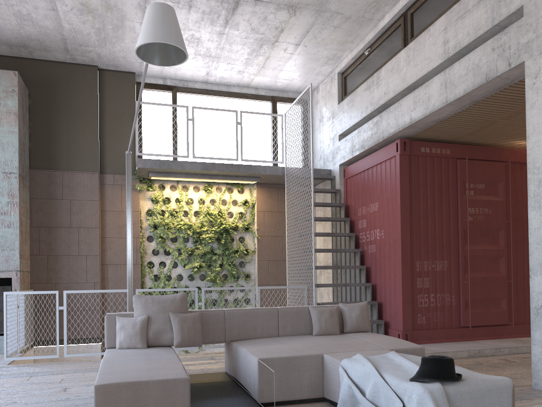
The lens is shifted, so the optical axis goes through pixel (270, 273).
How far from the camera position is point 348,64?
846 centimetres

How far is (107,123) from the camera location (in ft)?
28.7

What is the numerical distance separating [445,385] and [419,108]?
15.2ft

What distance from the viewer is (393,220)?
7.21 metres

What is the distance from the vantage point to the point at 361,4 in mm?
6808

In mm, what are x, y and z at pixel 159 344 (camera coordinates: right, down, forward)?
(-1141, 725, 4733)

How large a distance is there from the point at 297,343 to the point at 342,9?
5.20m

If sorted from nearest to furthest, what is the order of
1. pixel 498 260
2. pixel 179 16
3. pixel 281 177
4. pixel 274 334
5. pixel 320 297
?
pixel 274 334, pixel 179 16, pixel 498 260, pixel 281 177, pixel 320 297

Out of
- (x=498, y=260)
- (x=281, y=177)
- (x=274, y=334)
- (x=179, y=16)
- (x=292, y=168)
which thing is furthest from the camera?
(x=281, y=177)

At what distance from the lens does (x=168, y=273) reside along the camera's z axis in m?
9.11

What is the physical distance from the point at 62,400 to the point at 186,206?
5457mm

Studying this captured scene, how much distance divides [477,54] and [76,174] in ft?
22.0

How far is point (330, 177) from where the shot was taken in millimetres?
8891

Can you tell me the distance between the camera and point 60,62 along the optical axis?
27.6 ft

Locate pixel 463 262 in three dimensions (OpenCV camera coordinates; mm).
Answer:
(3016, -179, 7255)

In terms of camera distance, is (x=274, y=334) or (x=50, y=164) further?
(x=50, y=164)

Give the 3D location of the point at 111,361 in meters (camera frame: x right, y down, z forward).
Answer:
(-1.34, 0.74, 3.91)

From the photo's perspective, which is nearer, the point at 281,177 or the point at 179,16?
the point at 179,16

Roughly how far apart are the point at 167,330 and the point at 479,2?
4981mm

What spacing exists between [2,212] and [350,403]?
21.3 ft

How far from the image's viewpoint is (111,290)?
6725mm

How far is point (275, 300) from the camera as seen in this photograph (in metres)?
9.58

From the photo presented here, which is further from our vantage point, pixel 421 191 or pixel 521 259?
pixel 521 259
